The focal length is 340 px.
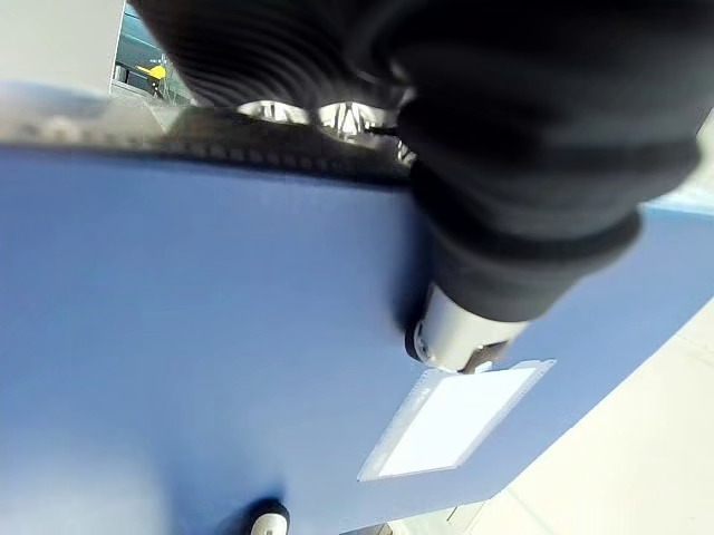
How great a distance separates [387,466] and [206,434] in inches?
3.30

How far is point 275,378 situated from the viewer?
99 mm

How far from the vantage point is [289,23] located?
65 mm

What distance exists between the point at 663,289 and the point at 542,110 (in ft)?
0.39

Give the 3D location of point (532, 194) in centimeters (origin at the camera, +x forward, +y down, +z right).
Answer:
(6.1, -1.5, 3.0)

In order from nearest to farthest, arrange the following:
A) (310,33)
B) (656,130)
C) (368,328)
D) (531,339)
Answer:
1. (656,130)
2. (310,33)
3. (368,328)
4. (531,339)

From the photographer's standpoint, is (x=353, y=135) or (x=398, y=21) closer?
(x=398, y=21)

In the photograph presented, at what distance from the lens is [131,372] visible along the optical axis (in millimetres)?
85

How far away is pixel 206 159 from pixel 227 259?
0.02 meters

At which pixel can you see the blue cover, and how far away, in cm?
(201, 333), 8.4 cm

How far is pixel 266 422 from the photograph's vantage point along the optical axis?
0.362 ft

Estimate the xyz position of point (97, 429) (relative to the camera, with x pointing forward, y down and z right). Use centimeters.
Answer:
(9.3, 4.2, -7.4)

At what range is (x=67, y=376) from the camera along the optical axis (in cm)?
8.1

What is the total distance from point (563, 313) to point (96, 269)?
0.13m

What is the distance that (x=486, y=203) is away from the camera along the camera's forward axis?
6.3 cm

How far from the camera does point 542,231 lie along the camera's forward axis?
0.07 metres

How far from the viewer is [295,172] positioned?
6.7 cm

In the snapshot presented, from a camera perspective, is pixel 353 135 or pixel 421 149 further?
pixel 353 135
